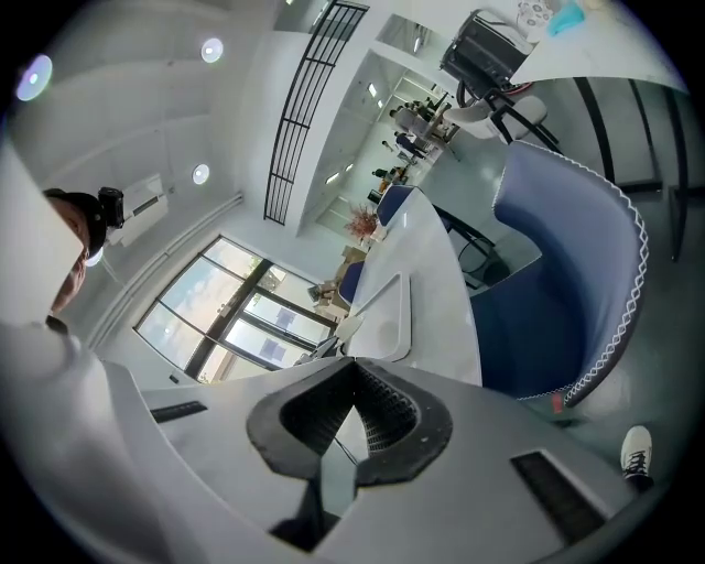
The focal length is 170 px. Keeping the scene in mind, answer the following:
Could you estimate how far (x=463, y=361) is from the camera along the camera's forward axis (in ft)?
0.66

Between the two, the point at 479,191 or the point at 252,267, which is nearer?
the point at 479,191

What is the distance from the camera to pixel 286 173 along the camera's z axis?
3.69 meters

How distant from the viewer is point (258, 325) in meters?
3.41

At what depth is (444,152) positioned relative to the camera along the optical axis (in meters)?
2.77

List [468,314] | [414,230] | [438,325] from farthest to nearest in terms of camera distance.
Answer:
1. [414,230]
2. [438,325]
3. [468,314]

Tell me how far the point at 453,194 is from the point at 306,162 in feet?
10.59

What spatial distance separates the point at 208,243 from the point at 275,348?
11.278ft

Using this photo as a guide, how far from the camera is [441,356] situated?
0.24m

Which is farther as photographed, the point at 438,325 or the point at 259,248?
the point at 259,248

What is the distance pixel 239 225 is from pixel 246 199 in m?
0.89

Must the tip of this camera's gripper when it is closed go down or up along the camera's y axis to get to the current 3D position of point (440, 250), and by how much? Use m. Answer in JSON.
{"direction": "up", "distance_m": 0.113}

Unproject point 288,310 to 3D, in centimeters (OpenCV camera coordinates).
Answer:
(-164.0, 90.3, 395.6)

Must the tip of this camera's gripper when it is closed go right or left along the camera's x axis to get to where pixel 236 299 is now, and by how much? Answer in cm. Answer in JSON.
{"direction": "left", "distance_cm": 276.1}

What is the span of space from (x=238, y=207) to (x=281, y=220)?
1.57 m

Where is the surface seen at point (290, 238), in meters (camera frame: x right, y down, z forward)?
(-1.921, -1.078, 4.811)

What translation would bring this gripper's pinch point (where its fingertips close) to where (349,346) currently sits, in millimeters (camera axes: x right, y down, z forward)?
(-9, 238, 530)

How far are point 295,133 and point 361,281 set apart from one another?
396.4 centimetres

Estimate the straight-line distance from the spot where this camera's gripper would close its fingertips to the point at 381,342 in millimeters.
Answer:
364

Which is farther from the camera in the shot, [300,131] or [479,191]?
[300,131]

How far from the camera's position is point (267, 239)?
4443 millimetres

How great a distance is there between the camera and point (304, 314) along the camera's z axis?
13.338 ft

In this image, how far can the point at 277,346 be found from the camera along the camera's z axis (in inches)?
131.98

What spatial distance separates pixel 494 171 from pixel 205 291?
216.23 inches

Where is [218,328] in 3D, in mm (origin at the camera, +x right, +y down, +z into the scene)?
(-2892, 1177, 2904)

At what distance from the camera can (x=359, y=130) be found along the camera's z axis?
4.11m

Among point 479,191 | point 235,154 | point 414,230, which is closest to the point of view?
point 414,230
